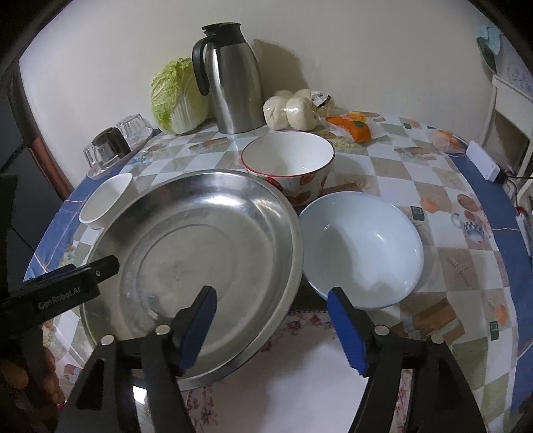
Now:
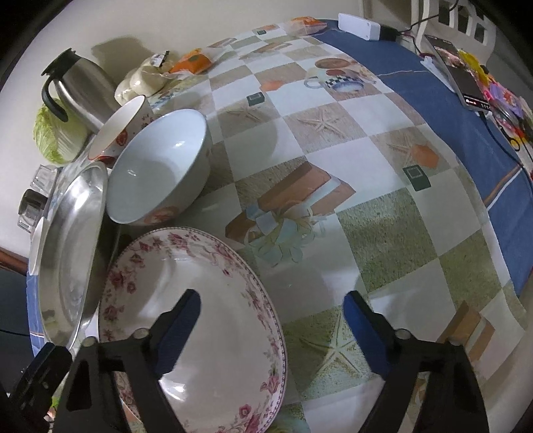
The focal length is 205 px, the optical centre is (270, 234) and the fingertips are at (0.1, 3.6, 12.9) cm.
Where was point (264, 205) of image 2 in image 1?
[416, 323]
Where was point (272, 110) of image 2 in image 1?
[429, 235]
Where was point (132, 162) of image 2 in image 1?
[320, 217]
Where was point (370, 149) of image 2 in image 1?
[479, 301]
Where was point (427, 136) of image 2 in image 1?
[507, 298]
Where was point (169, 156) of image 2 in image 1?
[355, 239]
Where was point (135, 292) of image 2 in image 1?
[266, 352]
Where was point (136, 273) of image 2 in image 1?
[281, 336]
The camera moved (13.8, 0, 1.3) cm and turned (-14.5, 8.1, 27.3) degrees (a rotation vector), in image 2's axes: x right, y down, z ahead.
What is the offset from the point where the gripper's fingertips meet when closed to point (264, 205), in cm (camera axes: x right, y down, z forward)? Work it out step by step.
Same point in image 1: (416, 323)
Lens distortion: too large to triangulate
Depth ≈ 16.2 cm
Right of the camera = (x − centre x) × depth / focal length = (264 − 270) × 16.2 / 205 = -0.5 cm
Down from the camera = (y − centre y) × depth / focal length = (205 − 234) × 16.2 / 205 = -2.3 cm
From the fingertips = (right, down, depth) − fingertips = (-0.5, -2.3, 16.2) − (0.1, 3.6, 12.9) = (-0.6, -5.9, 3.3) cm
If I closed now, would that point be between the fingertips? no
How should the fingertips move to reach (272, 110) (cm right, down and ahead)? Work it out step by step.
Same point in image 1: (429, 235)
Lens distortion: too large to triangulate
Depth ≈ 19.7 cm
Right of the camera ≈ 0.2 cm
Down from the camera ≈ -13.8 cm
From the fingertips = (right, down, depth) − fingertips = (0.2, -13.8, 19.7) − (0.1, 3.6, 12.9) = (0.1, -17.4, 6.8) cm
If I closed now, would that point be between the fingertips? no
